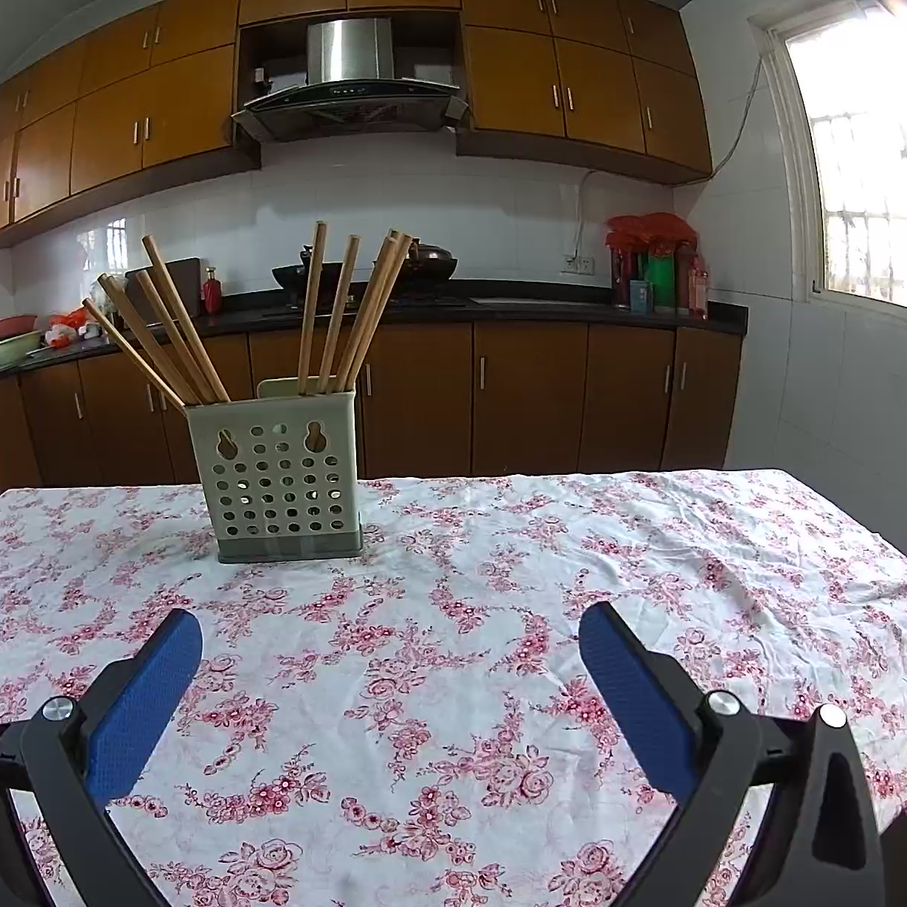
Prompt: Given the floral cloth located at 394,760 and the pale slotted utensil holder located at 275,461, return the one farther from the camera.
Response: The pale slotted utensil holder

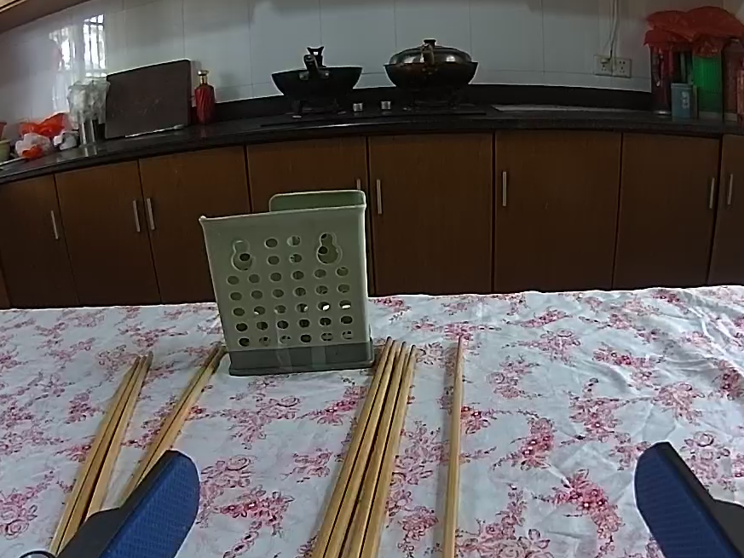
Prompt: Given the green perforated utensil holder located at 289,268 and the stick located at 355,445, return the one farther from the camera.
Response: The green perforated utensil holder

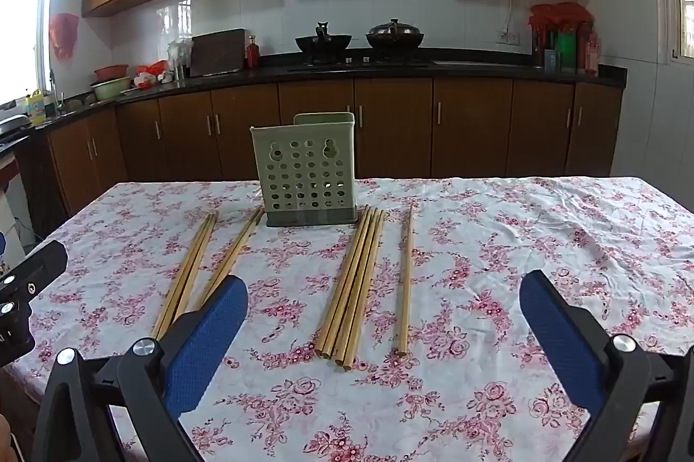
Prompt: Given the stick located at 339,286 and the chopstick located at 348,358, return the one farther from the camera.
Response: The stick

